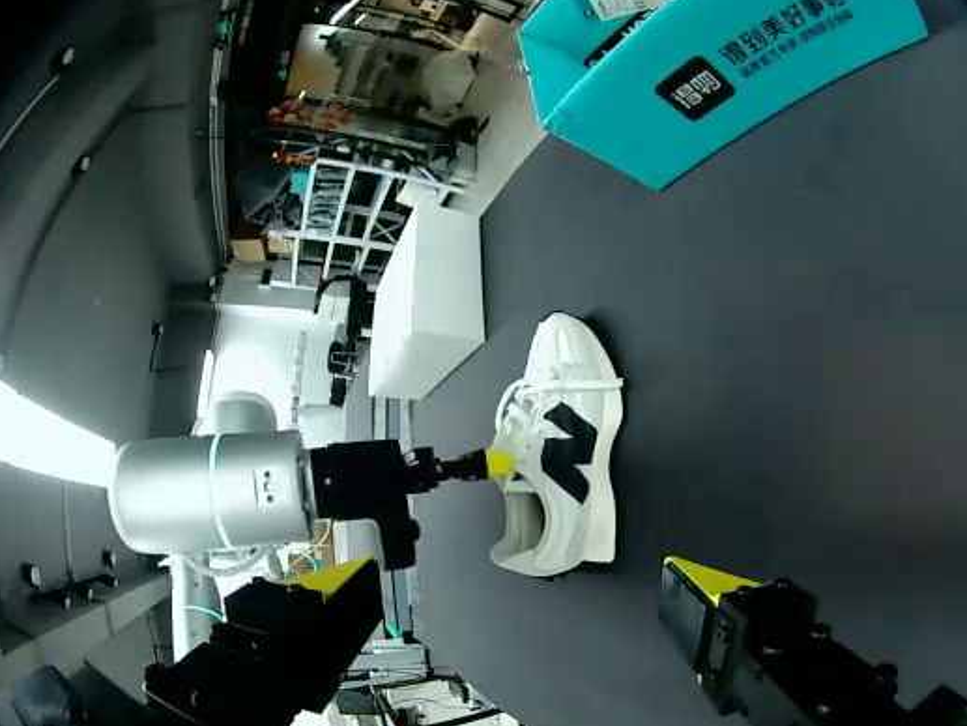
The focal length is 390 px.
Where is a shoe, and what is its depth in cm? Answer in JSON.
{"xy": [558, 418], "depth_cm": 39.2}
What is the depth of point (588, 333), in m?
0.43
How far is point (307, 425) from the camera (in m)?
3.94
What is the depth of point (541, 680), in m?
0.49
